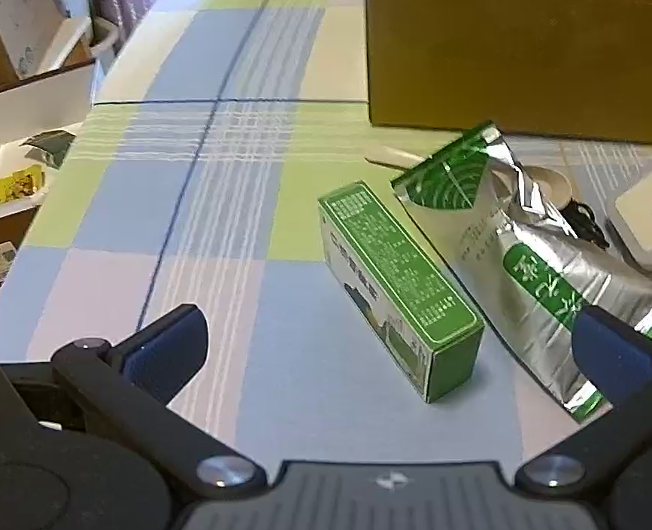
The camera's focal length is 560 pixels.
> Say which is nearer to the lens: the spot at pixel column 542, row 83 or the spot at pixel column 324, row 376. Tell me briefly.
The spot at pixel column 324, row 376 is closer to the camera.
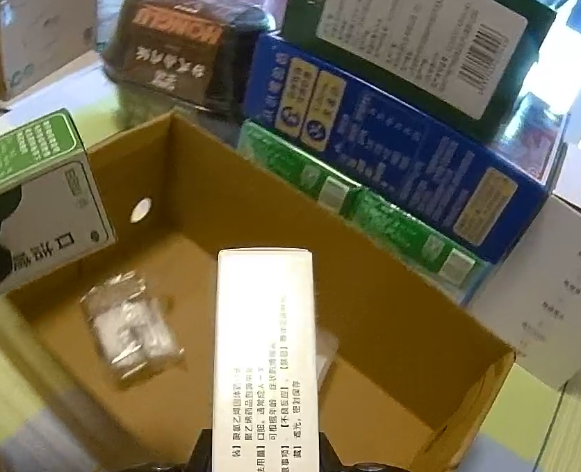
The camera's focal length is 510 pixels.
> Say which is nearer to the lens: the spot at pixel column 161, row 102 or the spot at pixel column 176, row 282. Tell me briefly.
The spot at pixel column 176, row 282 is closer to the camera.
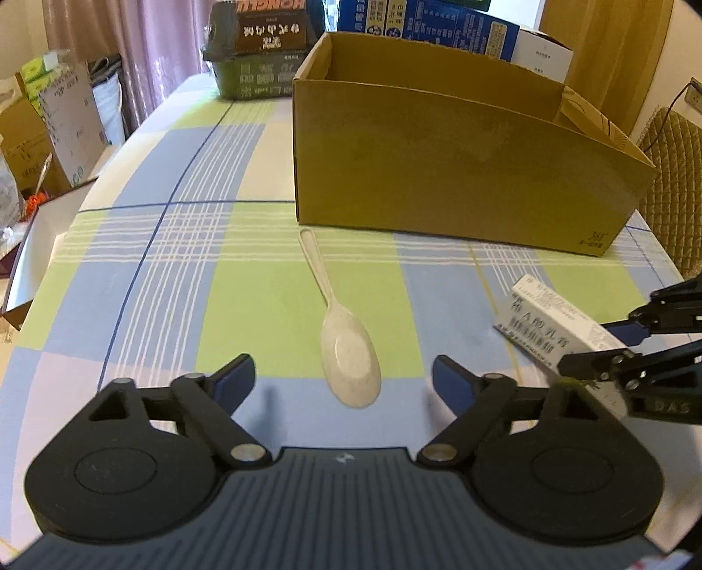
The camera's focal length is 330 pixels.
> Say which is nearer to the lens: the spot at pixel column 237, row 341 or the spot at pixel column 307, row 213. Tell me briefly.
The spot at pixel column 237, row 341 is closer to the camera.
